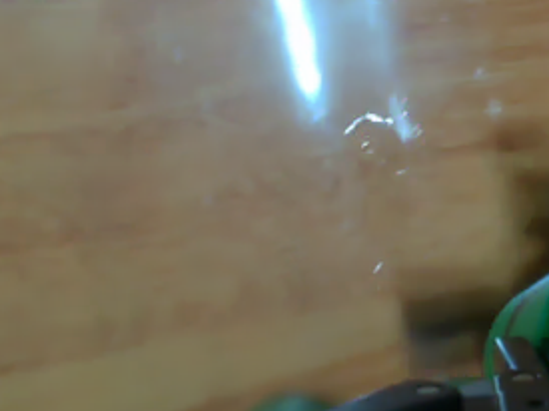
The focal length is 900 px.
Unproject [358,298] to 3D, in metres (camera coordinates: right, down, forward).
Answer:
(0.037, 0.041, 0.397)

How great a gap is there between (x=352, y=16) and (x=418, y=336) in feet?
0.466

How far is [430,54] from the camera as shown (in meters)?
0.379

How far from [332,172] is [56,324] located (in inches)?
5.49

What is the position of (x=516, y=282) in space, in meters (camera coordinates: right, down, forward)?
(0.105, 0.034, 0.386)

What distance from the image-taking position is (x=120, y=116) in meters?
0.402

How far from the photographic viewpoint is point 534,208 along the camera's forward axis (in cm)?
38.0

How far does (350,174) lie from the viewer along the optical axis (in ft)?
1.280

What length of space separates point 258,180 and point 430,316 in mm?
96

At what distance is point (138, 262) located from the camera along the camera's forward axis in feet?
1.342

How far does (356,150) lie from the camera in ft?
1.275

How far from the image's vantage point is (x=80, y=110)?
0.404m

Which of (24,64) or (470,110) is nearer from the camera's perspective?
(470,110)

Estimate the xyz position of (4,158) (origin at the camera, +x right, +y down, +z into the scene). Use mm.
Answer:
(-117, -21, 412)

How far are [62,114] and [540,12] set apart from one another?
8.30 inches

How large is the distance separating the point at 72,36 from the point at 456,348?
0.214m

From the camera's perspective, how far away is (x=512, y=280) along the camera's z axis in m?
0.386

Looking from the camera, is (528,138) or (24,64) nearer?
(528,138)

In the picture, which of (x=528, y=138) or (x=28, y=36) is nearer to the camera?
(x=528, y=138)

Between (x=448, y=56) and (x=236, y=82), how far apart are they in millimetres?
92

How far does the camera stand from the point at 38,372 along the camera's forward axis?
1.386ft
